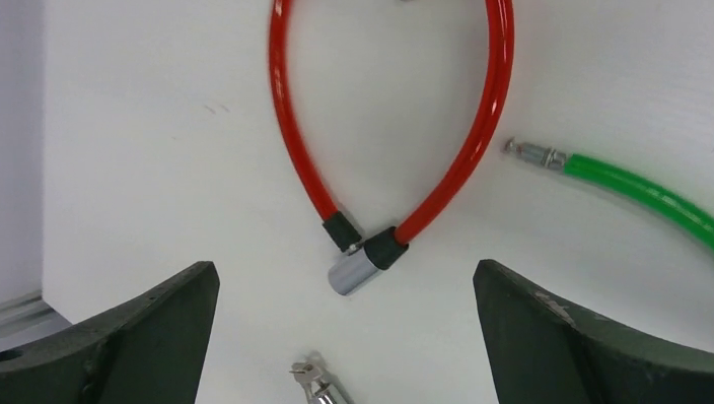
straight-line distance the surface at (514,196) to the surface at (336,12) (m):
0.165
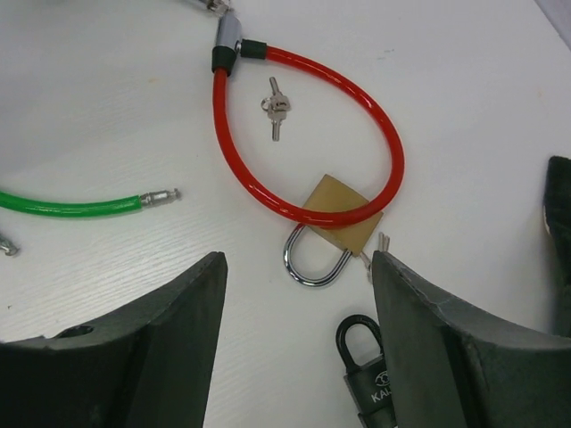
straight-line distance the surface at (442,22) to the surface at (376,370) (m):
0.409
